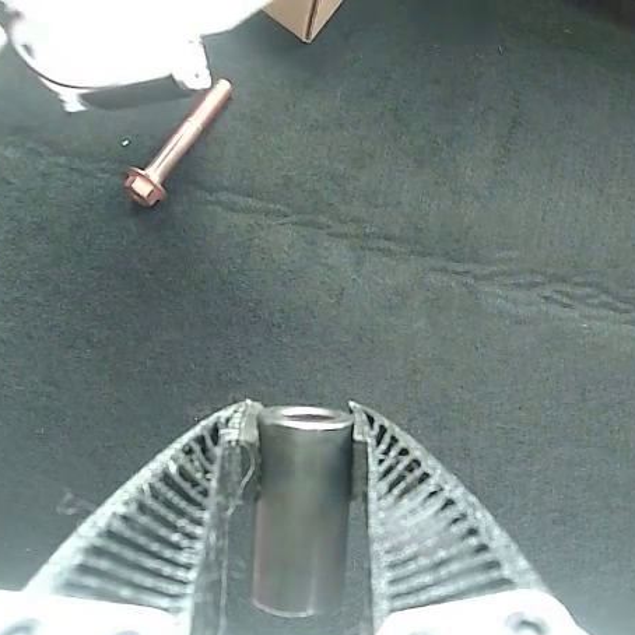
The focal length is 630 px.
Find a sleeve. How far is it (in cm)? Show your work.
Pixel: (302, 509)
Edges: (256, 510), (348, 514)
Size in the image = sqrt((348 - 256)**2 + (514 - 510)**2) = 92 px
Actual size ~ 2.0 cm
Distance from the camera = focal length * actual size / size in the image = 630 * 2.0 / 92 = 13.7 cm
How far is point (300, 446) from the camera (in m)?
0.130
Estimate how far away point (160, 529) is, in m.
0.099
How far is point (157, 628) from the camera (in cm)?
7.5
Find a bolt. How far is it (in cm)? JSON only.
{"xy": [178, 143], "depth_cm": 32.3}
